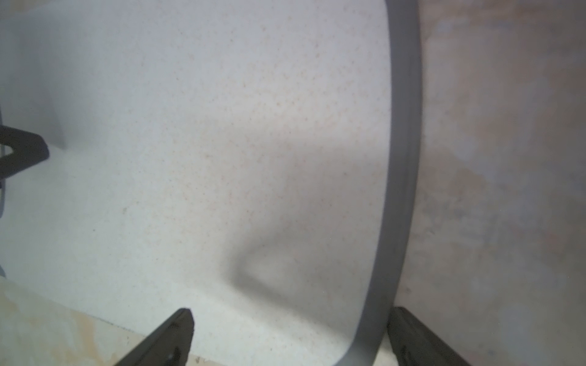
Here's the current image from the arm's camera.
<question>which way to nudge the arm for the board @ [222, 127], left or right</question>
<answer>left</answer>
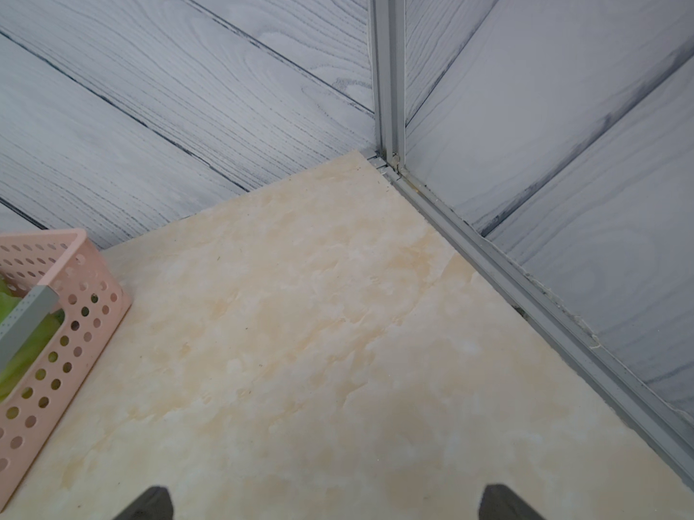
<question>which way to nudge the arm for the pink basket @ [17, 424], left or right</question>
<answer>left</answer>
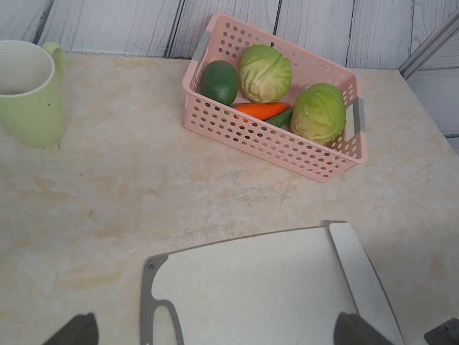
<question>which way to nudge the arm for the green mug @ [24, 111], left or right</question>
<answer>left</answer>
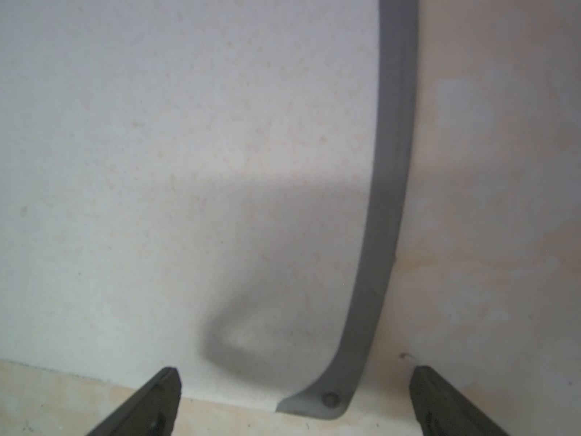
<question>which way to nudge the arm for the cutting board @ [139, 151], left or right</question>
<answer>left</answer>
